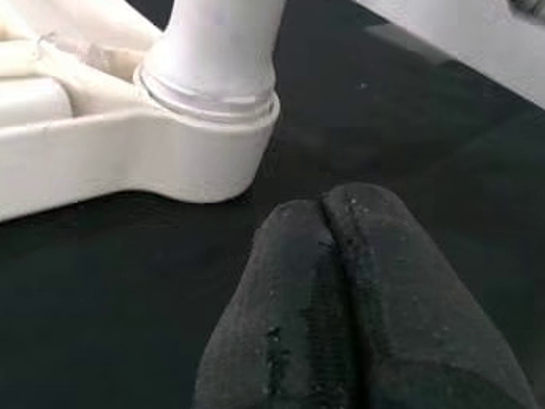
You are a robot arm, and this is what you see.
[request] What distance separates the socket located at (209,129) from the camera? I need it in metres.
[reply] approx. 0.238 metres
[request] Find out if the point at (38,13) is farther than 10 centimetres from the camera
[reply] yes
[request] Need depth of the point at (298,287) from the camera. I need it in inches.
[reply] approx. 2.8 inches
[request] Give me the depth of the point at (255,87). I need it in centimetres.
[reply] approx. 23.7 centimetres
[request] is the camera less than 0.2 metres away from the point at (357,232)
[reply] yes
